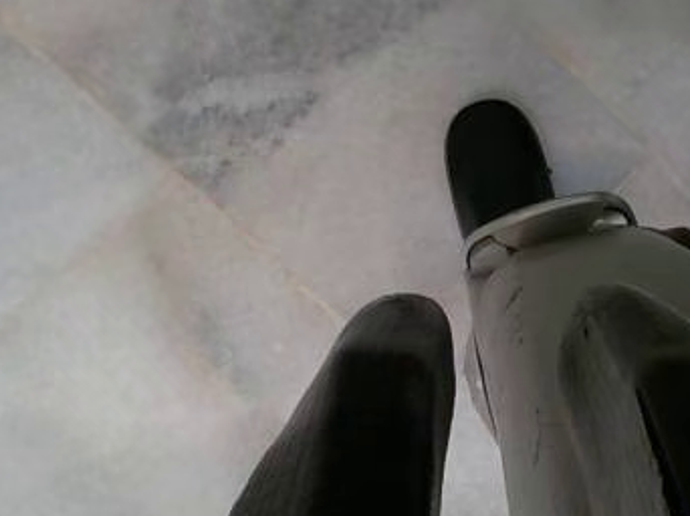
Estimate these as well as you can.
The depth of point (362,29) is 61.6 centimeters.
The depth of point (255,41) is 63.2 centimeters.
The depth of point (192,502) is 71.0 centimeters.
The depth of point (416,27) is 60.8 centimeters.
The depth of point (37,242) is 69.3 centimeters.
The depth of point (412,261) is 63.9 centimeters.
